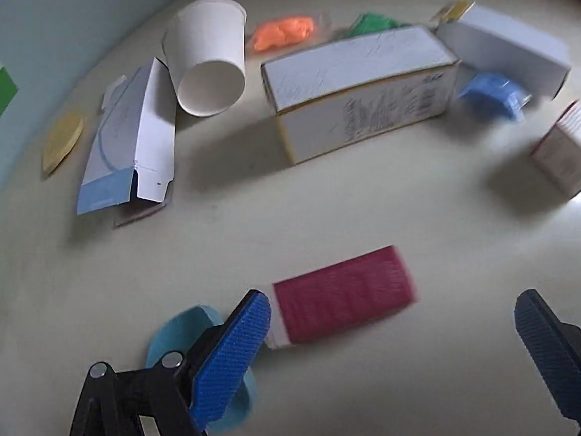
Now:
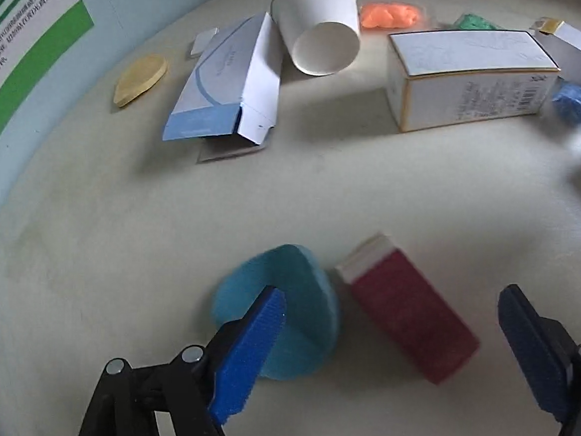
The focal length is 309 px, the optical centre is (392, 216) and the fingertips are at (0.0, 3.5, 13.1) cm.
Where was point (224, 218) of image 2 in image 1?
[142, 282]
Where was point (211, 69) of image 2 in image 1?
[110, 130]
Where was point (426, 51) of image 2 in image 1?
[297, 77]
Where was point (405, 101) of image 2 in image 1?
[283, 135]
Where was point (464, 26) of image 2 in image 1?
[357, 31]
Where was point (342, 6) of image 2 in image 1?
[226, 37]
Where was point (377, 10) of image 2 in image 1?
[267, 30]
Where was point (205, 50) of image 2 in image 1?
[108, 106]
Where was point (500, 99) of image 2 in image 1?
[393, 109]
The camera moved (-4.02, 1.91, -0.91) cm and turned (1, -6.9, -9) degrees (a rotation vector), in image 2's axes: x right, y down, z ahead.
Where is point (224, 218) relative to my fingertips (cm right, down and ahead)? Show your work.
Match in image 1: (142, 282)
Lens distortion: too large to triangulate
Depth by eye: about 16.7 cm
Right of the camera: about -10.1 cm
Down from the camera: about 0.1 cm
Offset = (right, down, depth) - fingertips = (-10.1, 0.1, 16.7) - (0.0, 3.5, 13.1) = (-10.1, -3.4, 3.6) cm
Between the fingers? no
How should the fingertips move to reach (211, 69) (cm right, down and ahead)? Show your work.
Match in image 1: (110, 130)
Lens distortion: too large to triangulate
Depth by eye: about 17.8 cm
Right of the camera: about -13.2 cm
Down from the camera: about -10.7 cm
Offset = (right, down, depth) - fingertips = (-13.2, -10.7, 17.8) - (0.0, 3.5, 13.1) = (-13.2, -14.2, 4.7) cm
Between the fingers? no
